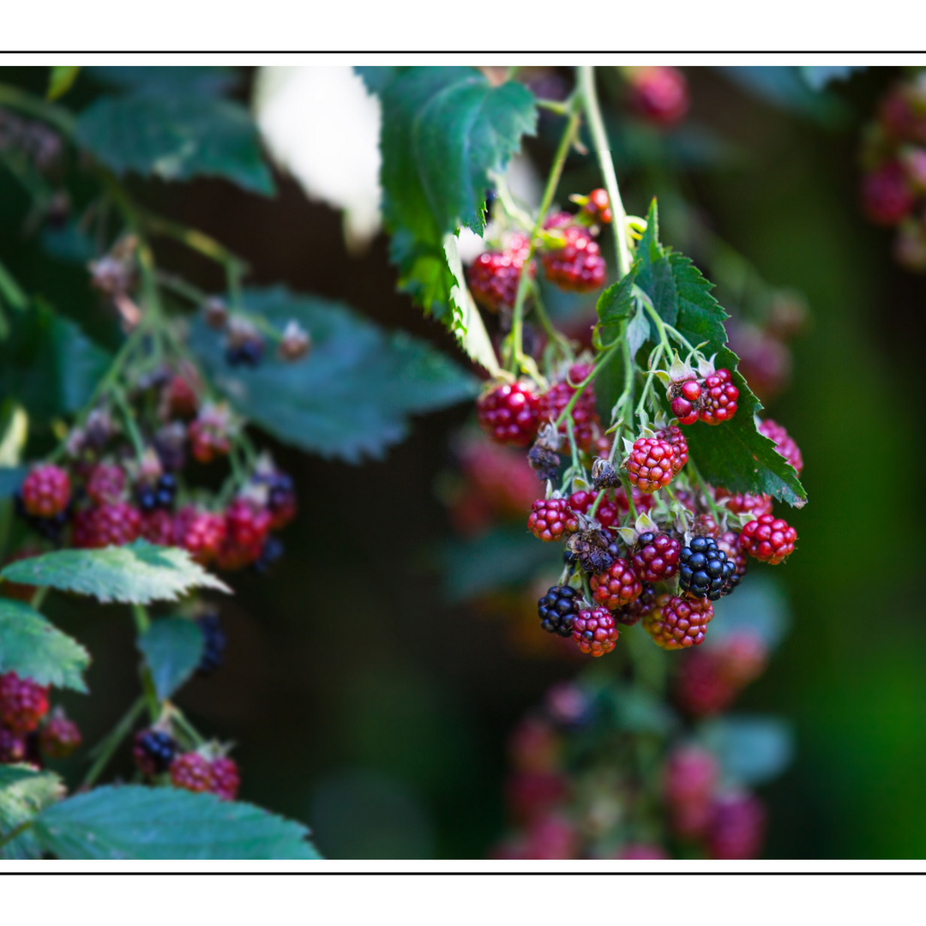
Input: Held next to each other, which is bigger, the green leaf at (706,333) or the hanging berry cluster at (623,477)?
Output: the hanging berry cluster
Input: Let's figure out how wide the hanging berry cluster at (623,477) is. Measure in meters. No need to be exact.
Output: ~0.06 m
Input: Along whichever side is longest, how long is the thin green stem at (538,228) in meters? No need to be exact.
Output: ~0.07 m
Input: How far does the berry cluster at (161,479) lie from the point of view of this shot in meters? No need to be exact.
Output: ~0.40 m
